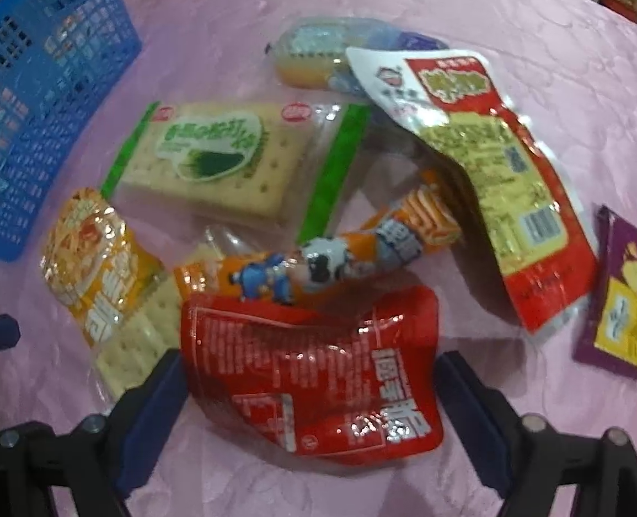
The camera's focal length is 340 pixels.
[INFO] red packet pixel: <311, 372>
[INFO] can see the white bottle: No.
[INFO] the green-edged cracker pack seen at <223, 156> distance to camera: 148 millimetres.
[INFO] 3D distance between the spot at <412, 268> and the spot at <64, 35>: 258 millimetres.
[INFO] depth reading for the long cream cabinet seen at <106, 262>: No long cream cabinet in view.
